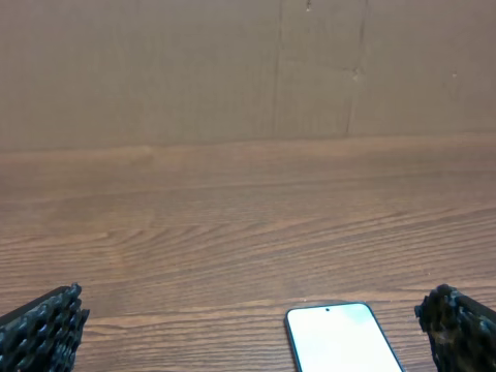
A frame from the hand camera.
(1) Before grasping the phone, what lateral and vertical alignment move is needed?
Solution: 7.8cm right, 15.8cm down.
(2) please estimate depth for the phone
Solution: ~26.8cm.
